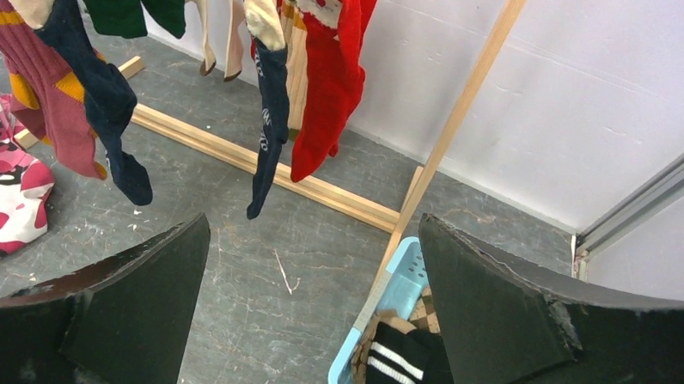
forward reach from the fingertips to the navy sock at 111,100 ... 11.9 centimetres
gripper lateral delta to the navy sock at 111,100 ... Left by 13.9 centimetres
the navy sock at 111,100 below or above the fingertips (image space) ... Above
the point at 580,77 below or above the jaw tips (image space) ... Above
